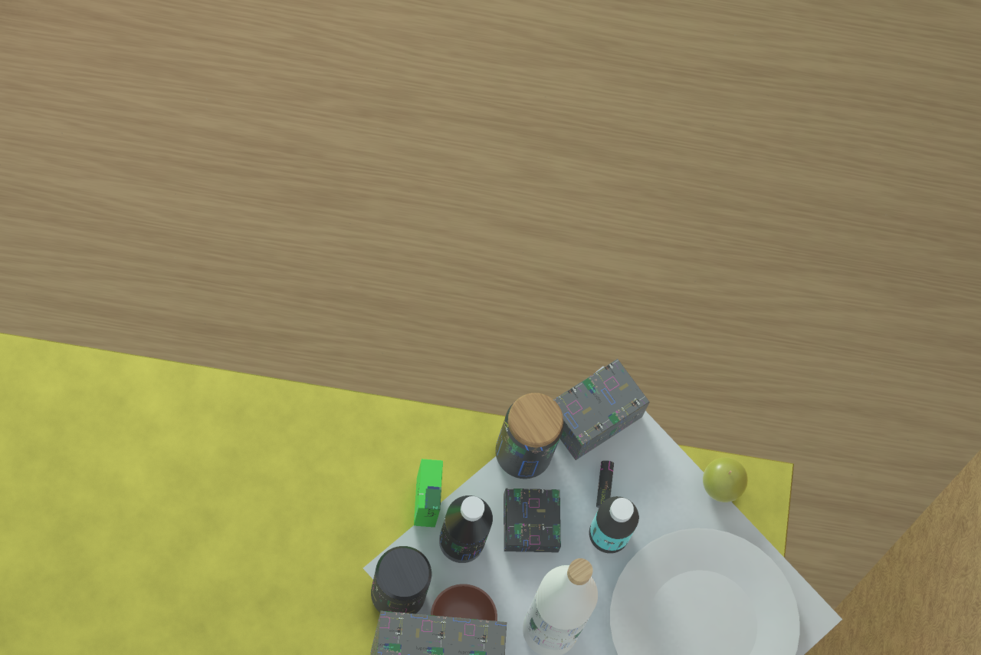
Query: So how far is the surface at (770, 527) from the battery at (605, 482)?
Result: Approx. 24 cm
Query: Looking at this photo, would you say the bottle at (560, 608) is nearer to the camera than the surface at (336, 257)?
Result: Yes
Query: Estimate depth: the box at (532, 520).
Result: Approx. 343 cm
